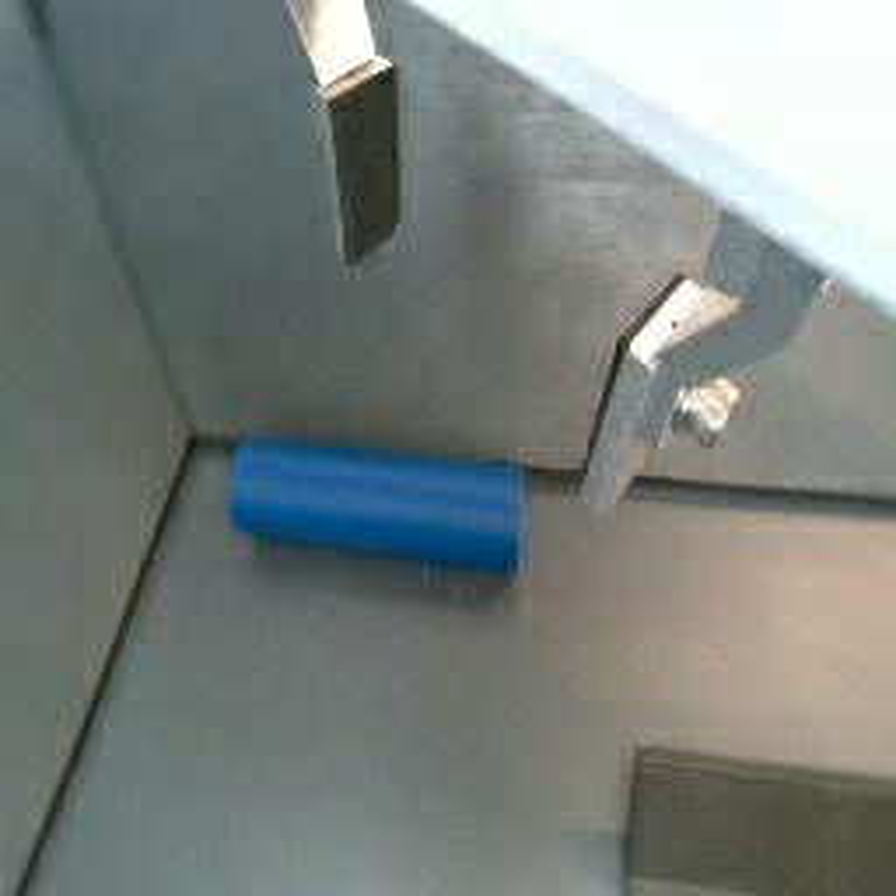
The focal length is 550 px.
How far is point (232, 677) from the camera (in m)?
0.27
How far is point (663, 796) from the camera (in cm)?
20.9
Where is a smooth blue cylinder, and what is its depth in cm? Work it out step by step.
Pixel: (351, 498)
Endpoints: (233, 485), (521, 521)
Size in the image = sqrt((521 - 233)**2 + (521 - 485)**2) = 290 px
Physical size ~ 14.6 cm
Depth = focal length * physical size / size in the image = 550 * 14.6 / 290 = 27.7 cm
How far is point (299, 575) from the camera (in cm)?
29.4
